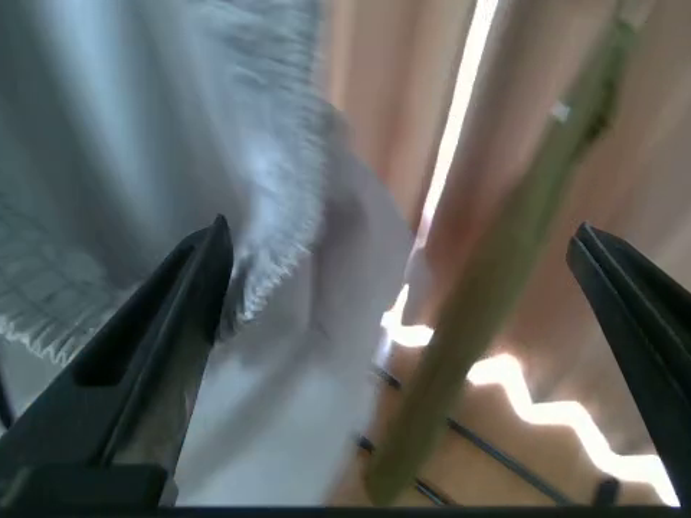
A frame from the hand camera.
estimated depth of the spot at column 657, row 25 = 543 millimetres
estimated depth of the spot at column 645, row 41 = 560 millimetres
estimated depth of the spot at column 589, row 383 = 1023 millimetres
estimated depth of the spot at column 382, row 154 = 892 millimetres
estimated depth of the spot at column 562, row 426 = 1060 millimetres
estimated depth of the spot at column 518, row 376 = 1127 millimetres
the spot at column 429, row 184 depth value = 927 millimetres
